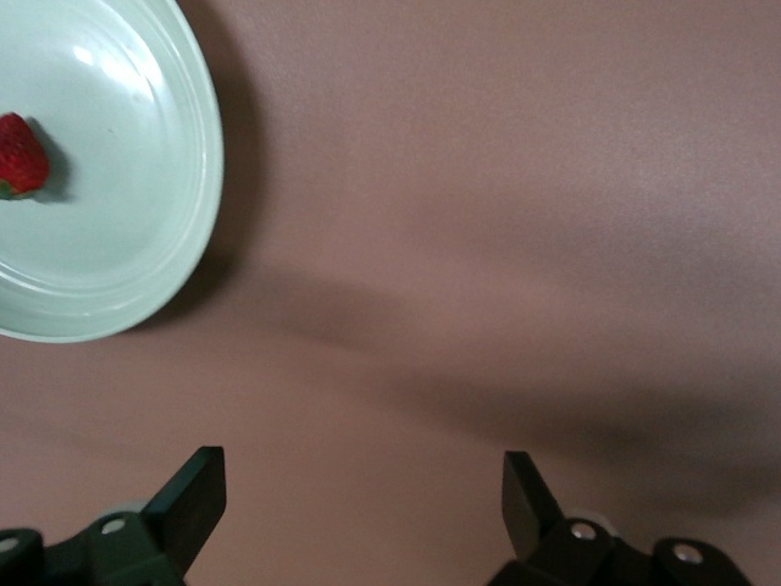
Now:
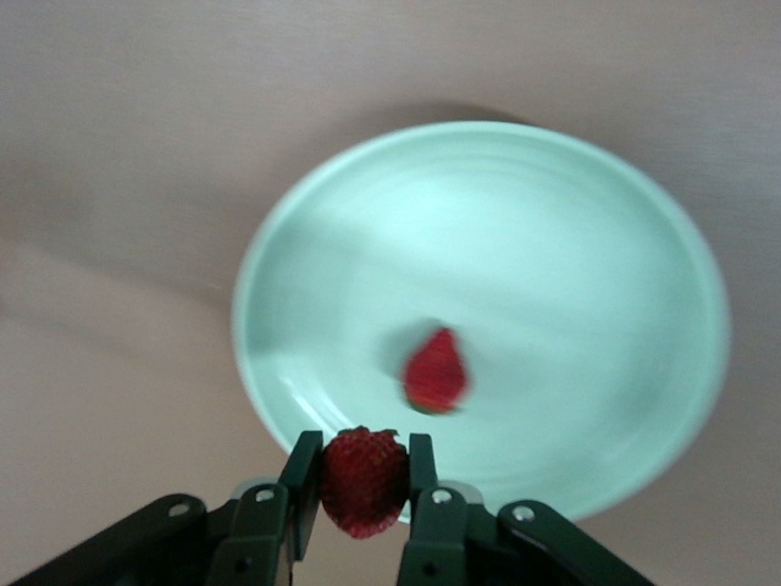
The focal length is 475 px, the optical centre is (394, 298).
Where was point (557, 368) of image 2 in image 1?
[136, 151]
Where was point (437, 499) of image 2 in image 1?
on the gripper
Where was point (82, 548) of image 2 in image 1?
on the gripper
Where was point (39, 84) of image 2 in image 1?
out of view
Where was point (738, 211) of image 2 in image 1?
out of view
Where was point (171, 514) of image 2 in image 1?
on the gripper
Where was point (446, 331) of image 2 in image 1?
[20, 121]
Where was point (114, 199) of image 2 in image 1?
out of view
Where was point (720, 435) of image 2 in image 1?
[318, 212]
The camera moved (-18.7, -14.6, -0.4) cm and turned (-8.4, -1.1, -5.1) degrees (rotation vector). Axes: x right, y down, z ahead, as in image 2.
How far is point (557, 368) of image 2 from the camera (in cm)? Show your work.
Same point in image 1: (136, 151)
Lens distortion: small
Without the rotation = (136, 151) rotated by (8.4, 1.1, 5.1) degrees = (150, 49)
Shift in x = 150 - 557 = -407 px
Pixels from centre = 150 - 394 = -244 px
Depth = (focal length * move right - pixels from centre * move ahead) / shift = (475 * (-18.7) - (-244) * (-0.4)) / (-407) = (-8882.5 - 97.6) / (-407) = -8980.1 / (-407) = 22.1 cm
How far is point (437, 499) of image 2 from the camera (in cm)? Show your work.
Same point in image 1: it moves with the camera, so can't triangulate
Depth ≈ 11.6 cm
